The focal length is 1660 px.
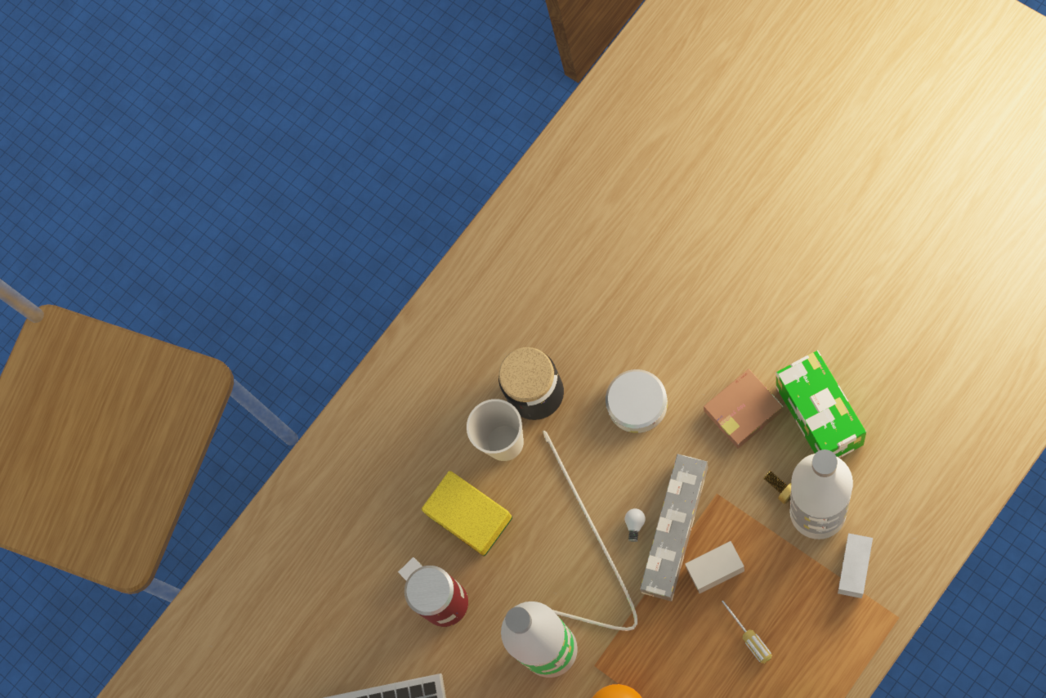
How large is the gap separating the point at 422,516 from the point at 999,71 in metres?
1.052

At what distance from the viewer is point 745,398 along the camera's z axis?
7.519ft

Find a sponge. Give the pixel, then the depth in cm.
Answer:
(467,513), 228.9 cm

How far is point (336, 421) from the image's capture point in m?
2.396

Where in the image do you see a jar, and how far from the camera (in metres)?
(531, 383), 2.261 metres

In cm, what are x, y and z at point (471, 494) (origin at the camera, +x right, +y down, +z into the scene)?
(-7.1, 20.1, 229.6)

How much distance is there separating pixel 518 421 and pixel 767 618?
0.428m

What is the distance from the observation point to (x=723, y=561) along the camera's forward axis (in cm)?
221.7

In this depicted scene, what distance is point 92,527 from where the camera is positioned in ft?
9.522

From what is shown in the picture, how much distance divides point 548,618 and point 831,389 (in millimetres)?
502

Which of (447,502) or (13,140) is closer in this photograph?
(447,502)

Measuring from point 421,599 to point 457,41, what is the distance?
5.687 ft

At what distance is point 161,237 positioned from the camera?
356.1 centimetres

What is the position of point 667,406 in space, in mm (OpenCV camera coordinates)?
(202, 81, 2326)

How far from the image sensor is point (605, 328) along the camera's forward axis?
93.64 inches

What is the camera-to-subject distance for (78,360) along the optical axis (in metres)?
3.000

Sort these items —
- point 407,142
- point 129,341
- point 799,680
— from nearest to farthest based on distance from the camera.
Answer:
1. point 799,680
2. point 129,341
3. point 407,142

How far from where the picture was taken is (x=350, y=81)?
3.605m

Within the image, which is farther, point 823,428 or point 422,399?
point 422,399
